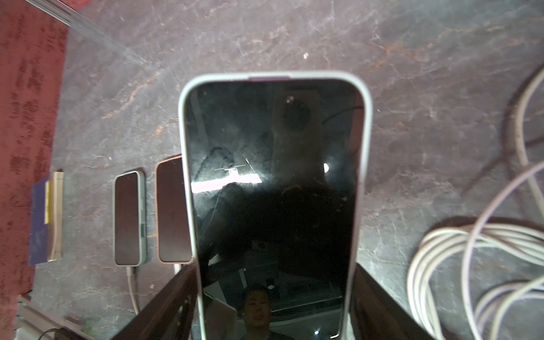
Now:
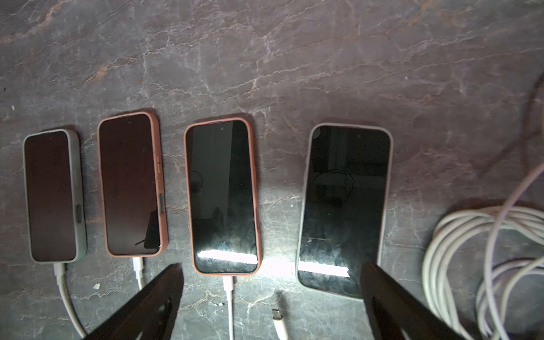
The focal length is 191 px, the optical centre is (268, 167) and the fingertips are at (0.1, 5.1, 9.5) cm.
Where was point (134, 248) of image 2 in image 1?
[176, 256]
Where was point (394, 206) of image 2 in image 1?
[377, 224]
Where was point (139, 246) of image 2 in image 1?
[179, 255]
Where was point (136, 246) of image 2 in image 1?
[177, 255]
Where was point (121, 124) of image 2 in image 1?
[169, 165]
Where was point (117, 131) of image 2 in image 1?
[167, 170]
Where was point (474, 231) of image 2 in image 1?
[454, 248]
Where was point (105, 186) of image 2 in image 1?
[159, 210]
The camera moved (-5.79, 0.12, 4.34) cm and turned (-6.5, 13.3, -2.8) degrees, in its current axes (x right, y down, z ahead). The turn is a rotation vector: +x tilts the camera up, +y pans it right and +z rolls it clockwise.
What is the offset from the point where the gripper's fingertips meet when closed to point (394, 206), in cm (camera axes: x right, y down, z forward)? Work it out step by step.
Same point in image 1: (377, 224)
Lens distortion: small
Without the rotation = (377, 224) rotated by (6.5, -13.3, 2.8) degrees = (320, 201)
Disparity in x = 320 − 394 = -74 px
Pixels from centre = 320 − 268 = 52 px
Depth = (focal length × move right − pixels from centre × move ahead) ÷ disparity = (191 × (-5.79) − 52 × 4.34) ÷ (-74) = (-1105.89 − 225.68) ÷ (-74) = -1331.57 ÷ (-74) = 18.0 cm
Right of the camera ≈ 11.9 cm
Down from the camera ≈ 3.5 cm
From the fingertips = (right, down, depth) − fingertips = (11.9, 3.5, 18.0) − (0.1, 5.1, 9.5) = (11.8, -1.6, 8.5) cm
Would closing now pinch that exact spot? no
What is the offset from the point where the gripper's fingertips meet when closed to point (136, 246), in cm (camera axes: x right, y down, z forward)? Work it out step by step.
Same point in image 1: (177, 255)
Lens distortion: small
Without the rotation = (177, 255) rotated by (6.5, -13.3, 2.8) degrees = (116, 235)
Disparity in x = 116 − 136 = -20 px
Pixels from centre = 116 − 268 = -152 px
Depth = (focal length × move right − pixels from centre × move ahead) ÷ disparity = (191 × (-5.79) − (-152) × 4.34) ÷ (-20) = (-1105.89 − (-659.68)) ÷ (-20) = -446.21 ÷ (-20) = 22.3 cm
Right of the camera ≈ -15.4 cm
Down from the camera ≈ 8.6 cm
From the fingertips = (right, down, depth) − fingertips = (-15.4, 8.6, 22.3) − (0.1, 5.1, 9.5) = (-15.5, 3.5, 12.8) cm
Would closing now pinch that exact spot? no
